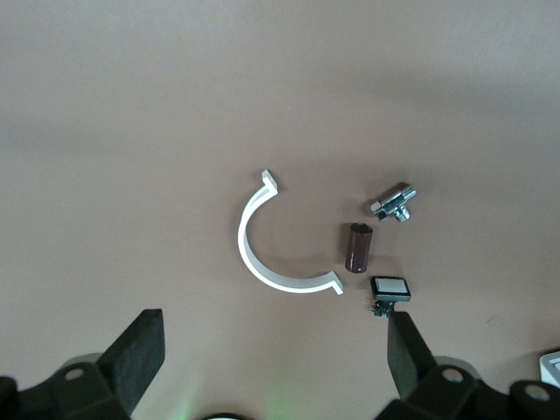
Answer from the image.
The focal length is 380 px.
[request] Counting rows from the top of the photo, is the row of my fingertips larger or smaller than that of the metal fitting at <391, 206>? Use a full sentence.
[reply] The row number is larger for the fingertips.
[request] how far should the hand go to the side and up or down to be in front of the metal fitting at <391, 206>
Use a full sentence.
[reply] For a straight-on approach to the metal fitting at <391, 206>, shift the end effector 12.6cm to the right and 1.2cm up.
